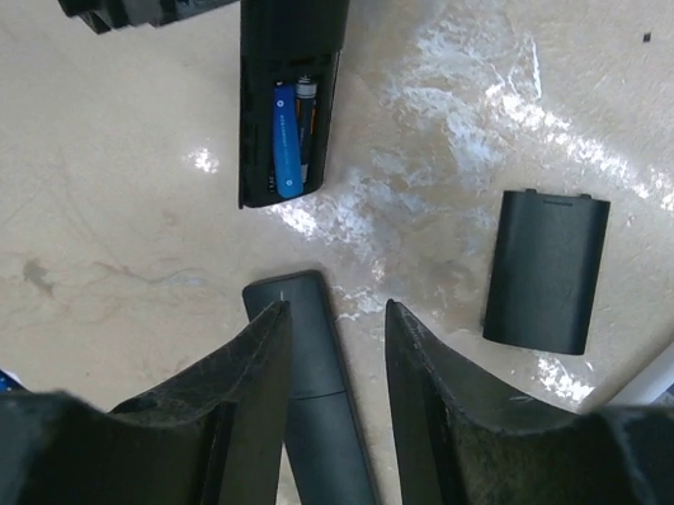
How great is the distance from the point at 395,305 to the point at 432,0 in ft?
0.419

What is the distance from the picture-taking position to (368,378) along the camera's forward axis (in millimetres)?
231

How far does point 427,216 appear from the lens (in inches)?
8.29

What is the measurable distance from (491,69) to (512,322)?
101 millimetres

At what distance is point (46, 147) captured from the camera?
0.258m

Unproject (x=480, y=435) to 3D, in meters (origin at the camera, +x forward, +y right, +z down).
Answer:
(0.047, 0.014, 0.017)

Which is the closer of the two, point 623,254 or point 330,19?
point 330,19

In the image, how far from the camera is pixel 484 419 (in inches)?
2.52

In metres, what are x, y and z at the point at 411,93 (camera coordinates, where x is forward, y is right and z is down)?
(0.203, 0.031, -0.065)

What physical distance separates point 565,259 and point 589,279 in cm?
1.2

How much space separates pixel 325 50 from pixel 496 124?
75 millimetres

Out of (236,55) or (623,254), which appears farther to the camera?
(236,55)

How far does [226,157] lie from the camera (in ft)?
0.758

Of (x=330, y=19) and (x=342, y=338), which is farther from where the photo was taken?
(x=342, y=338)

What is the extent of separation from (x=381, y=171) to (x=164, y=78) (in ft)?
0.367

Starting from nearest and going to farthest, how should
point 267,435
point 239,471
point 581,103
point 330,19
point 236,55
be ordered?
point 239,471 → point 267,435 → point 330,19 → point 581,103 → point 236,55

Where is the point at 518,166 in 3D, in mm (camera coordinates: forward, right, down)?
(197, 72, -34)

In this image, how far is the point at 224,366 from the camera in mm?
94

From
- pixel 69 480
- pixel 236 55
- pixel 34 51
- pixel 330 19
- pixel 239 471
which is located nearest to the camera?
pixel 69 480

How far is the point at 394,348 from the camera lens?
120 millimetres

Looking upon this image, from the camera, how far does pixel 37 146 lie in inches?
10.21

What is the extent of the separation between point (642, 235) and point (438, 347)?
0.130m

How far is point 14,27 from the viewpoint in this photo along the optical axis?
25.0cm
